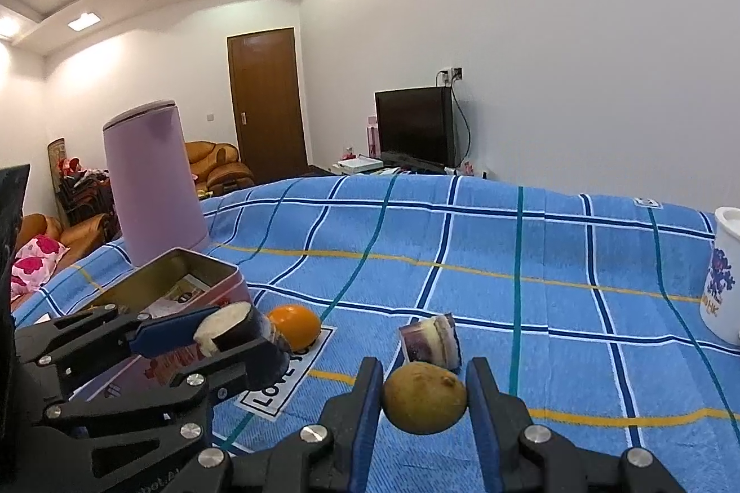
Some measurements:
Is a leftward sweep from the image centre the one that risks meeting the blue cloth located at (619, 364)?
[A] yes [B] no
B
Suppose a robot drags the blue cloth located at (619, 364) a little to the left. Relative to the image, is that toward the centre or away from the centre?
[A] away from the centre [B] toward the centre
B
